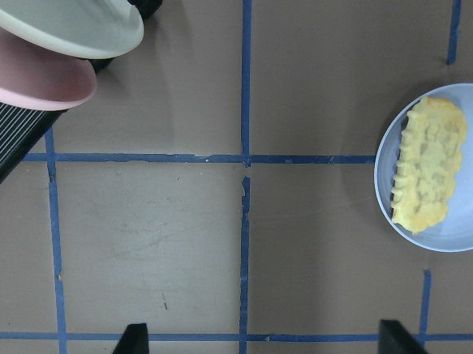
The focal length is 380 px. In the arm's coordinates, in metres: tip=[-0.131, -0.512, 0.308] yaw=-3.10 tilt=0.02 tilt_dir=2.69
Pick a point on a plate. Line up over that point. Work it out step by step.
Plate: at (464, 228)
Going straight down, the gripper lands at: (238, 210)
Error right in the picture ≈ 0.282 m
Error up in the picture ≈ -0.028 m
Picture right, in the arm's axes = (cos(yaw), sin(yaw)) = (cos(-3.10), sin(-3.10)) = (-0.999, -0.042)
Picture up, in the arm's axes = (-sin(yaw), cos(yaw)) = (0.042, -0.999)
Move = error right × picture right + error up × picture up = 0.282 × (-0.999, -0.042) + (-0.028) × (0.042, -0.999) = (-0.283, 0.016) m
Goal = tip + move = (-0.131, -0.512) + (-0.283, 0.016) = (-0.414, -0.496) m
Distance to move = √((-0.283)² + 0.016²) = 0.283 m
Lined up already (within 0.02 m)? 0.283 ≥ 0.02, so no
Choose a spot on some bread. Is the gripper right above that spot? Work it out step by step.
Bread: at (435, 133)
Going straight down, the gripper lands at: (238, 210)
Error right in the picture ≈ 0.215 m
Error up in the picture ≈ 0.091 m
Picture right, in the arm's axes = (cos(yaw), sin(yaw)) = (cos(-3.10), sin(-3.10)) = (-0.999, -0.042)
Picture up, in the arm's axes = (-sin(yaw), cos(yaw)) = (0.042, -0.999)
Move = error right × picture right + error up × picture up = 0.215 × (-0.999, -0.042) + 0.091 × (0.042, -0.999) = (-0.211, -0.100) m
Goal = tip + move = (-0.131, -0.512) + (-0.211, -0.100) = (-0.342, -0.612) m
Distance to move = √((-0.211)² + (-0.100)²) = 0.233 m
Lined up (within 0.02 m)? 0.233 ≥ 0.02, so no
